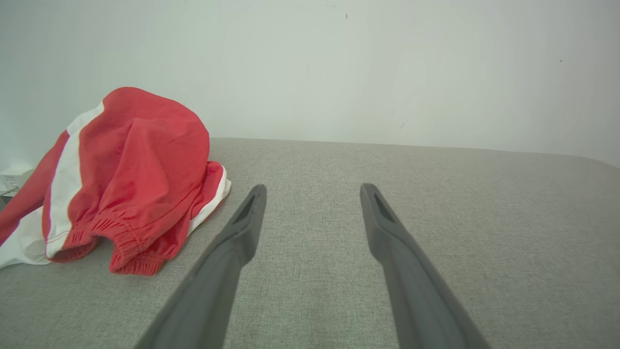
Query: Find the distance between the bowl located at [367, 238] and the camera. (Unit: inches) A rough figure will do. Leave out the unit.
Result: not in view
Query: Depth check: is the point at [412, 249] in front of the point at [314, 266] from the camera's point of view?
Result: yes
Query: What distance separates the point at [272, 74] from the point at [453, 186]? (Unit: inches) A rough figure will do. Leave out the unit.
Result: 19
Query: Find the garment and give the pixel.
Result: [125, 174]
